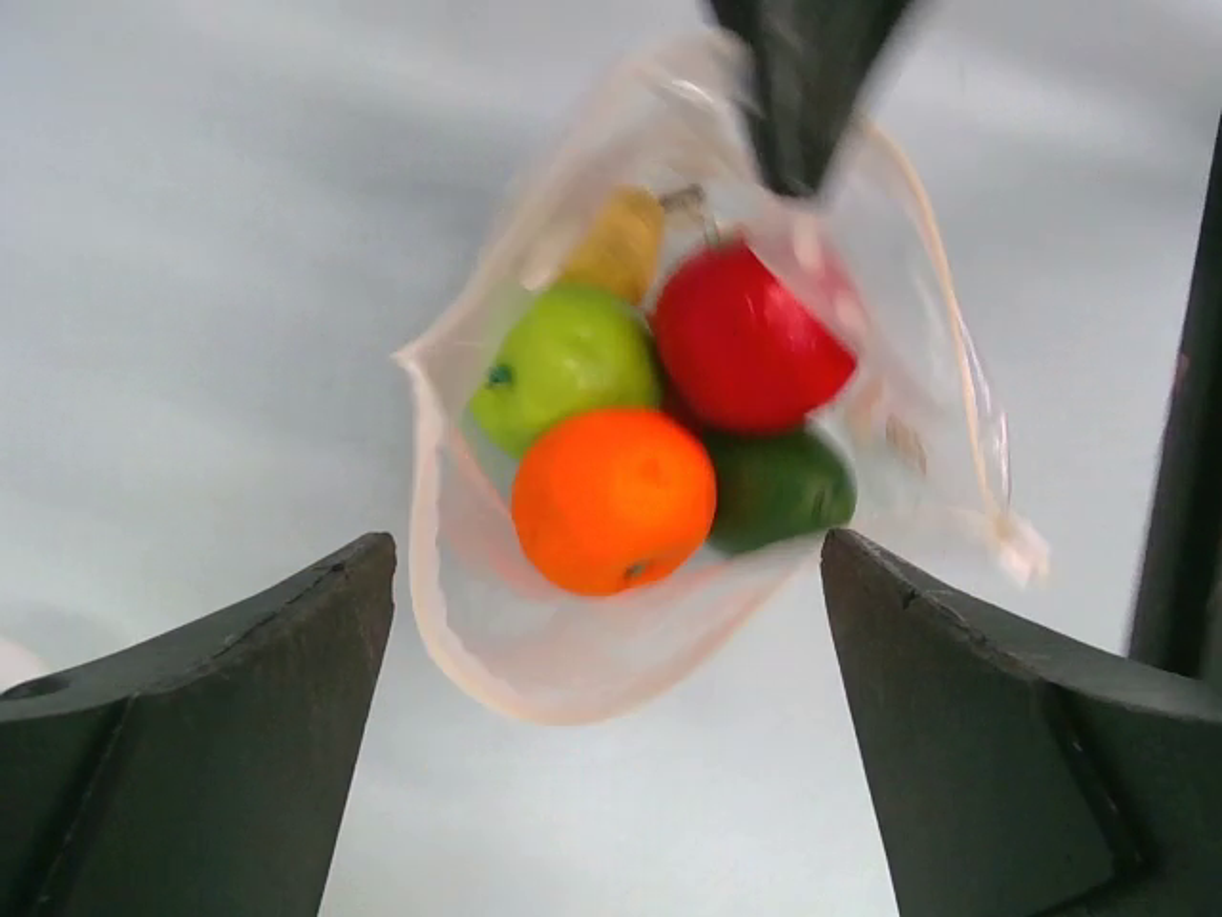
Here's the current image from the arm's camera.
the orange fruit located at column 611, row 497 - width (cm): 7.5
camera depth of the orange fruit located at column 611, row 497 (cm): 24.4
